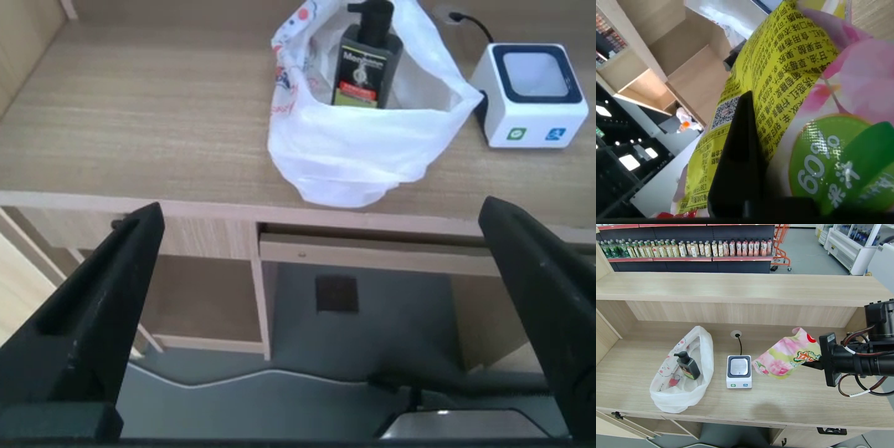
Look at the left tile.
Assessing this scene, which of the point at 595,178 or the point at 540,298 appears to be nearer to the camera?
the point at 540,298

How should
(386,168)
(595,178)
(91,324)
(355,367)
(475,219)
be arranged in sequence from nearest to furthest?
(91,324), (386,168), (475,219), (595,178), (355,367)

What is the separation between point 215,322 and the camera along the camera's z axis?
3.052 ft

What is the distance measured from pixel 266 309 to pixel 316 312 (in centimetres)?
37.9

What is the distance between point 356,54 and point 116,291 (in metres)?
0.39

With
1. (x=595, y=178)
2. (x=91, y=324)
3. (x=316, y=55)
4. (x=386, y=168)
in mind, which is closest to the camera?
(x=91, y=324)

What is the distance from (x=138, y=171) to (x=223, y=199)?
0.327 feet

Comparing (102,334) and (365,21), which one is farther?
(365,21)

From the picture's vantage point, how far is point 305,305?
42.69 inches

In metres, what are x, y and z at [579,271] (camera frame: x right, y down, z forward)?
(0.064, 0.011, 0.095)

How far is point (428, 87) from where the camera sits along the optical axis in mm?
437

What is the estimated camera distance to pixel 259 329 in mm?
924

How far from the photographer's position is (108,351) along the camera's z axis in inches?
3.40

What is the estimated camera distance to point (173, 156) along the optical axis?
44.1 cm

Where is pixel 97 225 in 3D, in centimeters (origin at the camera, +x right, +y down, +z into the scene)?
(-23.7, 0.2, 47.0)

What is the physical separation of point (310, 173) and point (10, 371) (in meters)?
0.33

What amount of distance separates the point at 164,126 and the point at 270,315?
0.51 meters

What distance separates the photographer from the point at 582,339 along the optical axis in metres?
0.08

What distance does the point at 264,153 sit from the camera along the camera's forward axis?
17.69 inches

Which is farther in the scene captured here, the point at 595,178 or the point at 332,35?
the point at 332,35

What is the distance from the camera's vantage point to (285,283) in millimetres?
1119

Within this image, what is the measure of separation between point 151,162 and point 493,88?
1.263 feet

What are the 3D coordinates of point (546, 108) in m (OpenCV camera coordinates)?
(0.263, -0.121, 0.441)
